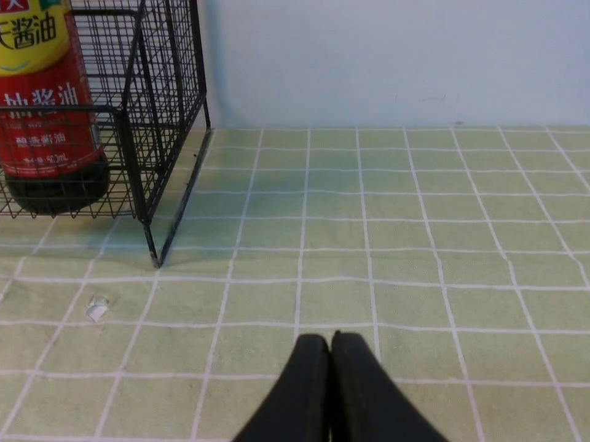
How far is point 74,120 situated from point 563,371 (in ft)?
1.108

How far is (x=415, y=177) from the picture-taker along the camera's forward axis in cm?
50.4

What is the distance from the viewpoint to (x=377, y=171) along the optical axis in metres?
0.515

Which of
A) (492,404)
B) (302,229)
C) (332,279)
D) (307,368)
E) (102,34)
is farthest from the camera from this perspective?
(102,34)

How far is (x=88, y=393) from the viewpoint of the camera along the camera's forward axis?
0.313 m

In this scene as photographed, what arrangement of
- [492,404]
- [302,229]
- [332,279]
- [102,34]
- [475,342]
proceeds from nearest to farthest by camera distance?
[492,404], [475,342], [332,279], [302,229], [102,34]

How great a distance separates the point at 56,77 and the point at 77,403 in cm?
18.9

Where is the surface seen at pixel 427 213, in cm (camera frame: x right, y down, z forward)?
(10.8, -0.6, 45.2)

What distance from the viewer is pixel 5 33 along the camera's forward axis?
31.3cm

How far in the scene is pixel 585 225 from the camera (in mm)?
431

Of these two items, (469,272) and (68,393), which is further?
(469,272)

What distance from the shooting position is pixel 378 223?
444 mm

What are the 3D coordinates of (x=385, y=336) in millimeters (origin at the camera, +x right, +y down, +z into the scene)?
(56, 71, 341)

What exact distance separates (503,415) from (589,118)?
40.0cm

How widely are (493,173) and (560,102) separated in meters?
0.133

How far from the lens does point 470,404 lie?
0.974 feet

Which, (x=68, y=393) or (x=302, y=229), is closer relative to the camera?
(x=68, y=393)

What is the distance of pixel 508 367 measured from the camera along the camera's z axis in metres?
0.317

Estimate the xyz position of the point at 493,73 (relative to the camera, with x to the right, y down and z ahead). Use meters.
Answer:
(0.197, -0.146, 0.553)

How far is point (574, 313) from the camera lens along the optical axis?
35.2 centimetres

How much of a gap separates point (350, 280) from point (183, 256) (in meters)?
0.126

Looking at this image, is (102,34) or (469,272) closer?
(469,272)

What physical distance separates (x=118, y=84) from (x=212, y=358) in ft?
1.162
